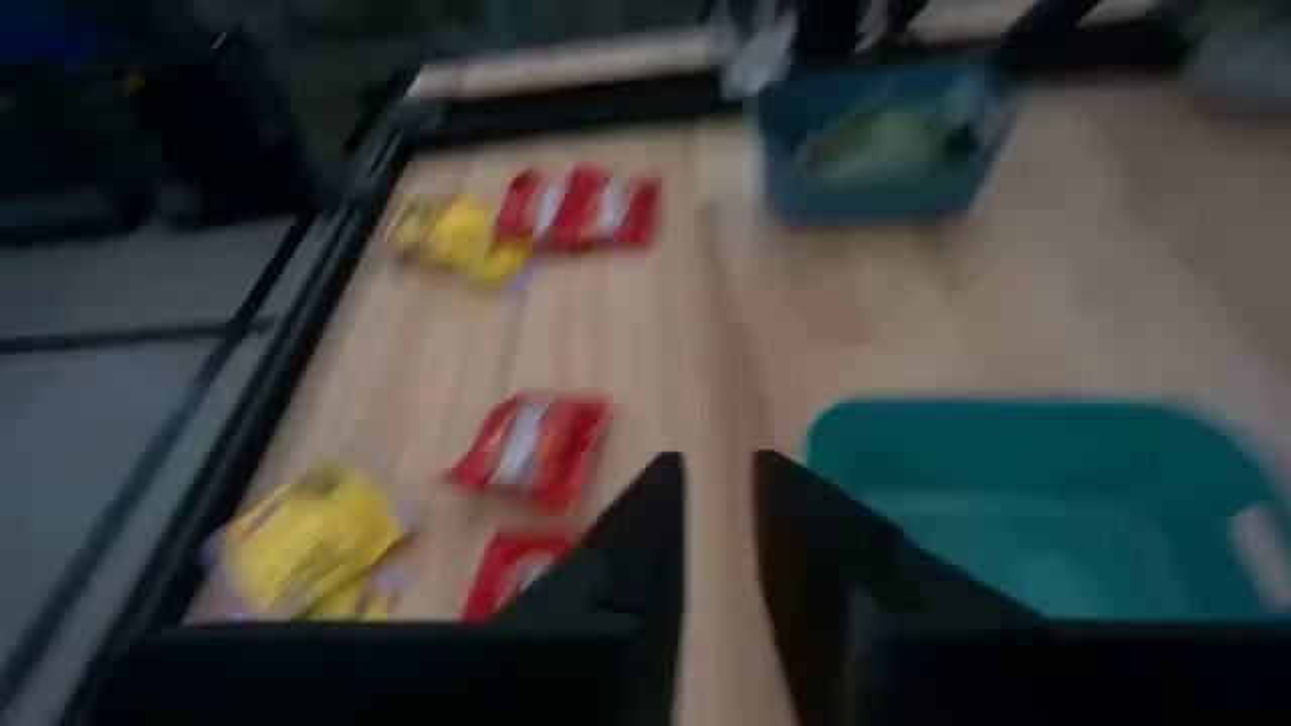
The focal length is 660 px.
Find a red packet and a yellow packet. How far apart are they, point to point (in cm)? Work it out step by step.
Red packet: pixel (527, 460), depth: about 30.6 cm
Yellow packet: pixel (311, 537), depth: about 29.7 cm
Difference across the image: about 10.3 cm
Depth difference = 30.6 - 29.7 = 0.9 cm
Distance = sqrt(difference across the image^2 + depth difference^2) = sqrt(10.3^2 + 0.9^2) = 10.3 cm
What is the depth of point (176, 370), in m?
1.692
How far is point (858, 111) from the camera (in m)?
0.444
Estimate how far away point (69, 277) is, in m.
2.065
